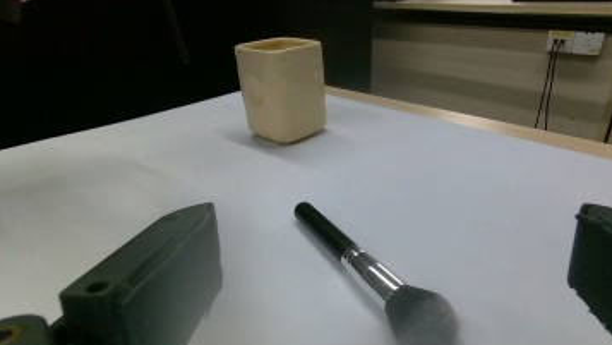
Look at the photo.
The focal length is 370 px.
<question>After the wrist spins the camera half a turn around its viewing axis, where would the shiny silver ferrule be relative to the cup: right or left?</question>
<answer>left</answer>
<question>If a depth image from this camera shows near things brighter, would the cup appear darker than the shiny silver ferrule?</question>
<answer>yes</answer>
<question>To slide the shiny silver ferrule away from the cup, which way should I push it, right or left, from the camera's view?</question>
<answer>right</answer>
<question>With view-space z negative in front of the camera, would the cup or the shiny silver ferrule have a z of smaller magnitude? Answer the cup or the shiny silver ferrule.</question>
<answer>the shiny silver ferrule</answer>
